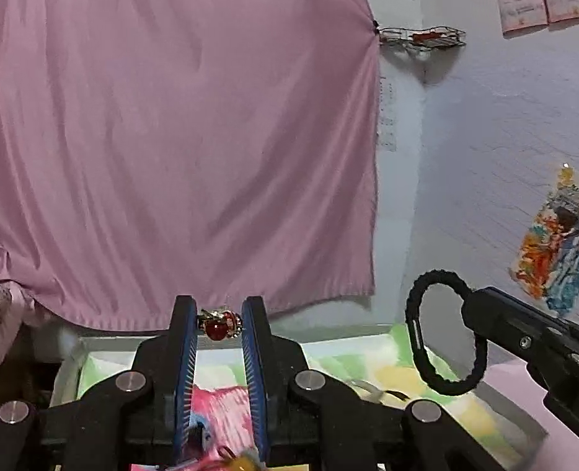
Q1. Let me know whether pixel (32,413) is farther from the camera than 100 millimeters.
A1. no

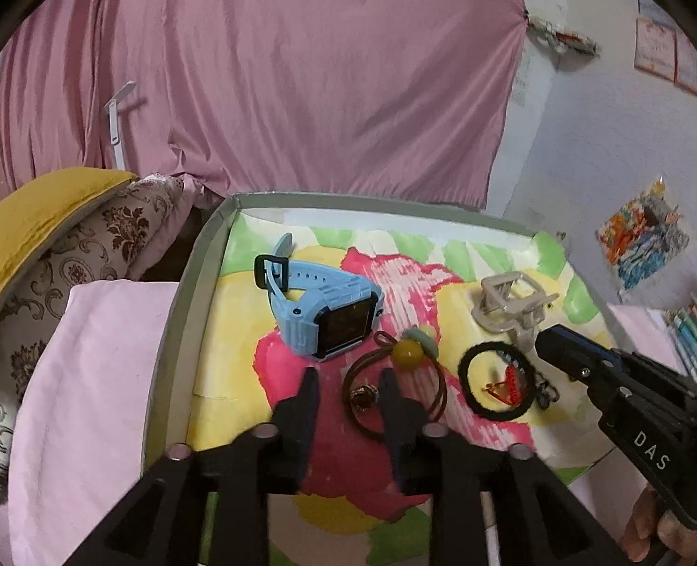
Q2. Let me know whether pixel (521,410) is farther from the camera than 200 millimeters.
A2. no

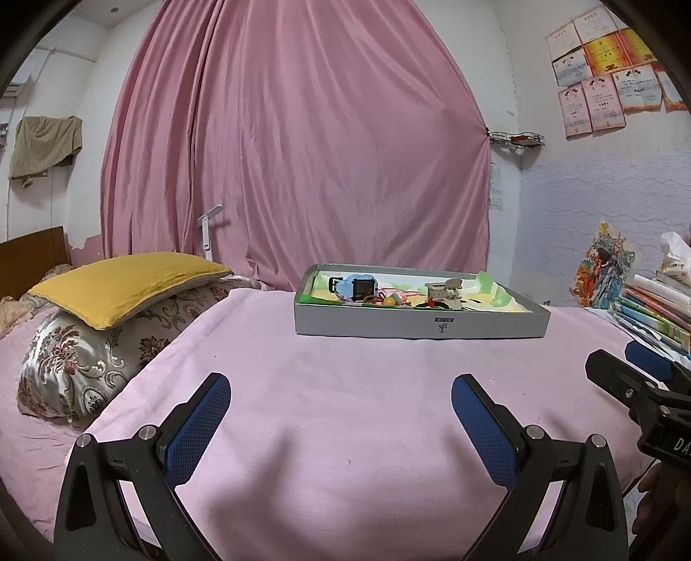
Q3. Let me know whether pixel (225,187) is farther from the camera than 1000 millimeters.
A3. yes

